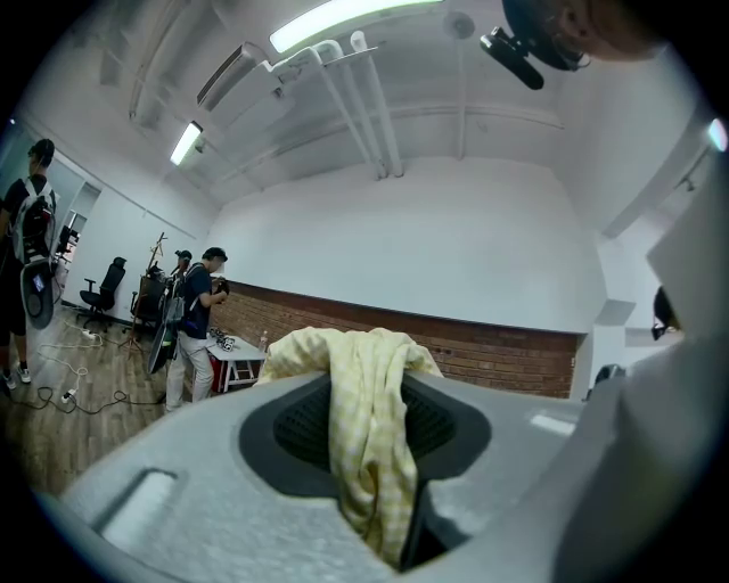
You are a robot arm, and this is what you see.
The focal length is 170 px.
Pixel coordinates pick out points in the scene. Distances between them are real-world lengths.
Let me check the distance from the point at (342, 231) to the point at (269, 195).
roughly 1.781 m
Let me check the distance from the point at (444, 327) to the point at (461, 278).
roughly 0.380 m
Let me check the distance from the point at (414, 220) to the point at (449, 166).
roughly 0.790 m
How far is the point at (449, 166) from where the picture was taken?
roughly 1.431 m
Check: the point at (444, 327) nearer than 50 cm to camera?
no
